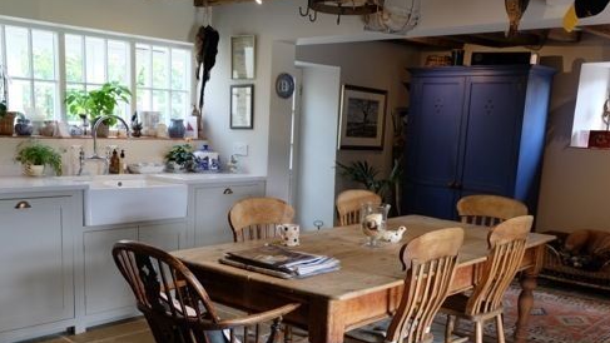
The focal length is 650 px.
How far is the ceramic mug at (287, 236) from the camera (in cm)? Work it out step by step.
Opposite edges: (275, 235), (300, 235)
True size ≈ 11.5 cm
Size in pixels = 300 − 275 = 25 px
Distance from the camera = focal length × true size ÷ size in pixels = 650 × 11.5 ÷ 25 = 299.0 cm
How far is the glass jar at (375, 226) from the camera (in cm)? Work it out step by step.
Opposite edges: (375, 203), (370, 244)
True size ≈ 20.2 cm
Size in pixels = √((375 − 370)² + (244 − 203)²) = 41 px
Distance from the camera = focal length × true size ÷ size in pixels = 650 × 20.2 ÷ 41 = 320.2 cm
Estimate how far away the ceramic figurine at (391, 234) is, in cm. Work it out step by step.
Opposite edges: (380, 237), (406, 231)
True size ≈ 13.2 cm
Size in pixels = √((406 − 380)² + (237 − 231)²) = 27 px
Distance from the camera = focal length × true size ÷ size in pixels = 650 × 13.2 ÷ 27 = 317.8 cm
